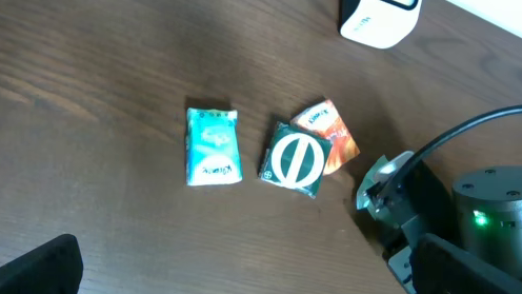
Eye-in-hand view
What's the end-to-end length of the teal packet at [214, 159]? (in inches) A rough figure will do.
3in.
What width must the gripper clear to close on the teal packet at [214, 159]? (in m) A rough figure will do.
0.05m.
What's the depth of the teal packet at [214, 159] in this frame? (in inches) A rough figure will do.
13in.
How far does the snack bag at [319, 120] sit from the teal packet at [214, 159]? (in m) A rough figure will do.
0.13m.
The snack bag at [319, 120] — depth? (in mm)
389mm.
